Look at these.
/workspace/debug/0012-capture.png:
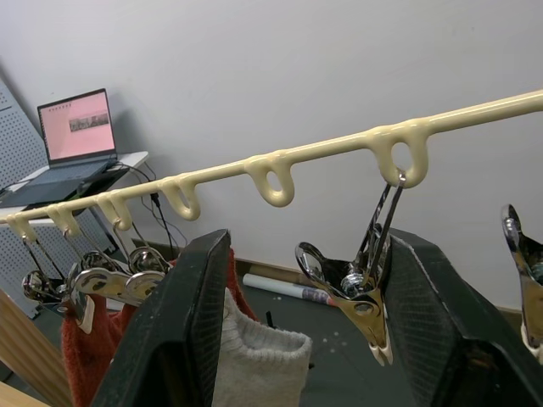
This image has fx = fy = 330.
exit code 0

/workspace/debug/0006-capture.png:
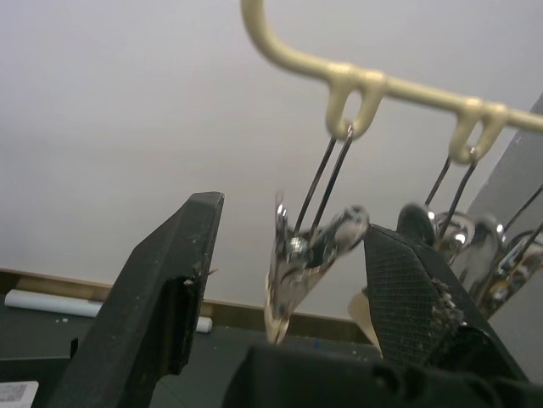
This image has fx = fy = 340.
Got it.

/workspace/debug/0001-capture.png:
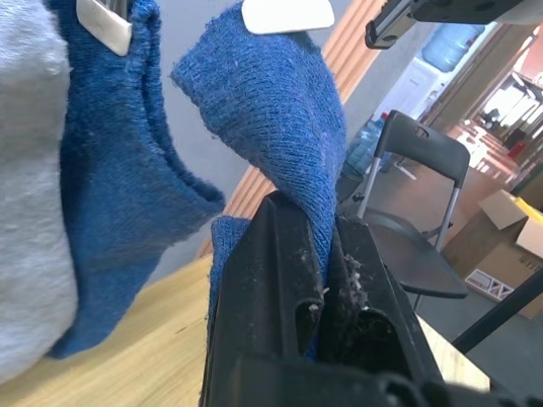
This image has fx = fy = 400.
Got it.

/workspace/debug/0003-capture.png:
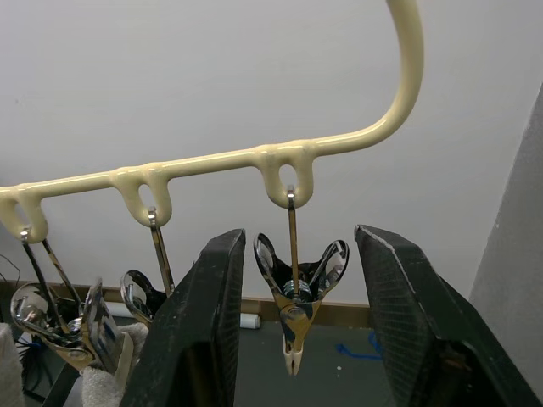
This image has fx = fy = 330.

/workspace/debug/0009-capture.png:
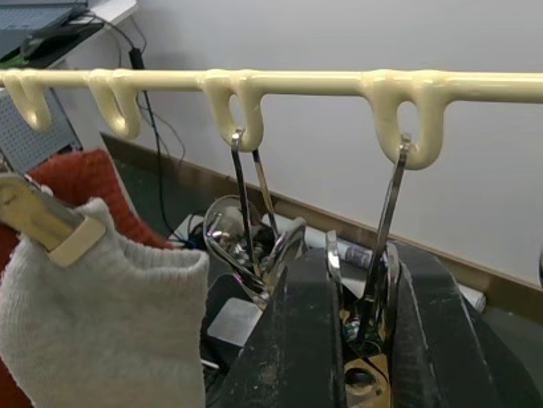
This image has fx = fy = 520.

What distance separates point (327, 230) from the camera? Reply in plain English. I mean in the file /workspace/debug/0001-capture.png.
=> I'd estimate 74 mm.
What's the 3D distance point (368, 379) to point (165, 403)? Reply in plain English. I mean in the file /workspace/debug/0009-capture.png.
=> Roughly 165 mm.
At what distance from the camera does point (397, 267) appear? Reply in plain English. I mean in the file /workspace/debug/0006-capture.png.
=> 84 mm or so.
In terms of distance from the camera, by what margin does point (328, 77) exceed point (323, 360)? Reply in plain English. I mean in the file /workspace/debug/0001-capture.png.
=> That's about 30 mm.
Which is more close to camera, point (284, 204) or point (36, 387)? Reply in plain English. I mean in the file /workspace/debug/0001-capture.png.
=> Pretty sure it's point (284, 204).
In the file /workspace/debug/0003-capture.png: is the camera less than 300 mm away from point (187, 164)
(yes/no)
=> yes
